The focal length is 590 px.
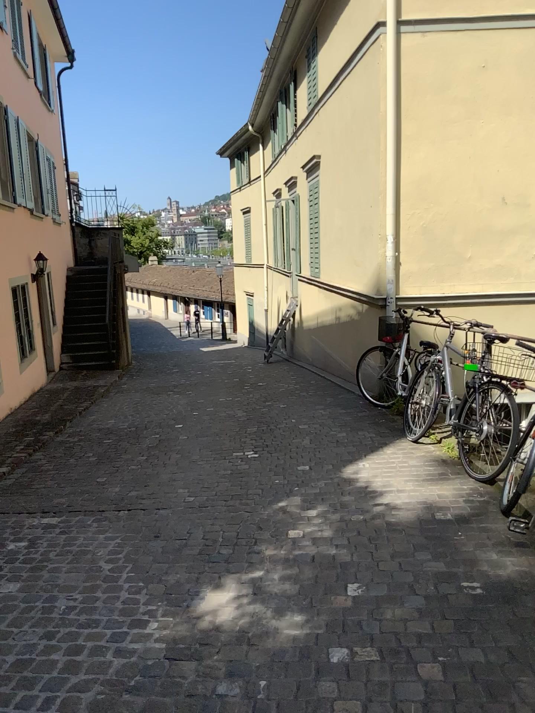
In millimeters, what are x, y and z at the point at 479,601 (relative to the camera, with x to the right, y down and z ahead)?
(916, 1076, 2582)

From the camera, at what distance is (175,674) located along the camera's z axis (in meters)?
2.21

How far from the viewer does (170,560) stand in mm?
3166

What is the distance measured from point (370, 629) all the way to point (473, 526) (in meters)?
1.20

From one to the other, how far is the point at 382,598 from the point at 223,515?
1.38m

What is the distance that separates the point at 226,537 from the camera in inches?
134

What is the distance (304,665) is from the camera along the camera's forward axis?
87.3 inches

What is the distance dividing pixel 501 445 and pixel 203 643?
2874 millimetres

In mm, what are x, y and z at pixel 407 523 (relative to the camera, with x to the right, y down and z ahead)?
(802, 982, 3445)

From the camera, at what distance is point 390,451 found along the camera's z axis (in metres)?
4.98

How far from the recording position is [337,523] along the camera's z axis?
11.5 feet

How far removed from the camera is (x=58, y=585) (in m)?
2.96

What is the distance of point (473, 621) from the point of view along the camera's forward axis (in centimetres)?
244

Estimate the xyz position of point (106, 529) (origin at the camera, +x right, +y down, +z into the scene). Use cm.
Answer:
(-100, 108, 366)

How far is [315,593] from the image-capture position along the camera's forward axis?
8.98 ft

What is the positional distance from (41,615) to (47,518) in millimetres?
1316
